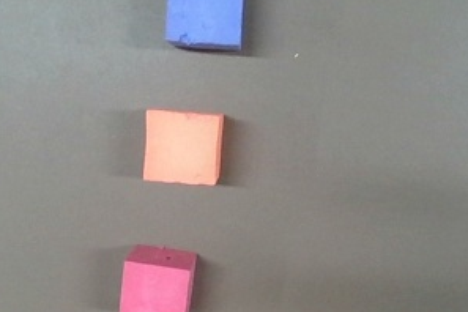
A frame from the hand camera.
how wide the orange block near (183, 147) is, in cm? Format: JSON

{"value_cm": 6.6}

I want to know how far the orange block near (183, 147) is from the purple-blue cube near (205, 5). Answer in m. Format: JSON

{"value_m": 0.115}

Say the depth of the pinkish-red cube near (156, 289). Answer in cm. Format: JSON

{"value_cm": 54.6}

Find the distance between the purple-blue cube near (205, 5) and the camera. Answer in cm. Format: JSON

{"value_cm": 48.9}

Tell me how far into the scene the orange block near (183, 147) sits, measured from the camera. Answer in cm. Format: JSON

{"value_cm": 51.5}

